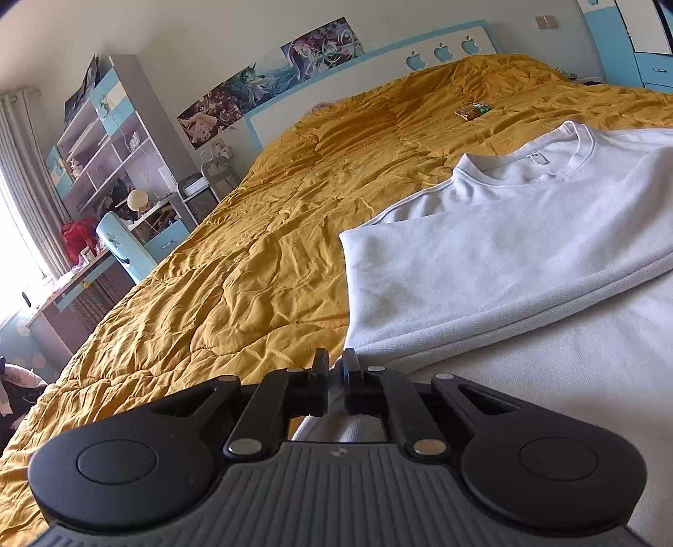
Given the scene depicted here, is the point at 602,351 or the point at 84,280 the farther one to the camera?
the point at 84,280

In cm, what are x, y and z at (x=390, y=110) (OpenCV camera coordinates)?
(23.4, -75.6, 124.2)

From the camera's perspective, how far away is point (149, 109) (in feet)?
5.065

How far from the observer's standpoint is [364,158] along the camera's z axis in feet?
2.956

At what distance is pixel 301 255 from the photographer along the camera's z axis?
370mm

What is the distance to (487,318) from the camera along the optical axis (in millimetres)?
145

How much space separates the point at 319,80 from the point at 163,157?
1047 mm

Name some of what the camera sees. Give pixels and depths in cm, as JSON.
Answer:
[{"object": "white sweatshirt", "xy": [505, 253], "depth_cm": 20.1}, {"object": "yellow quilt", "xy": [253, 261], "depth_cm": 39.8}]

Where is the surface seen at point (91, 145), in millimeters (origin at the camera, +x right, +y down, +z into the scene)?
(-1844, -1010, 1643)

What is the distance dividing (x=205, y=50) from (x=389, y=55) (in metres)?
1.145

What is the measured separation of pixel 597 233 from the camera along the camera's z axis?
6.27 inches

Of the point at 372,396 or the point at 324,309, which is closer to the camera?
the point at 372,396

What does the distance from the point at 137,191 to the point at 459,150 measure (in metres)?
1.825

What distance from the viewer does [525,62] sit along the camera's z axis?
1.018 m

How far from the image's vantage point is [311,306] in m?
0.269

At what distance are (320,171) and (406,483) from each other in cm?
104.0

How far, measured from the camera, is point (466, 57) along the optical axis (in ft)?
4.077

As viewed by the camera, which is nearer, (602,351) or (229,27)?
(602,351)
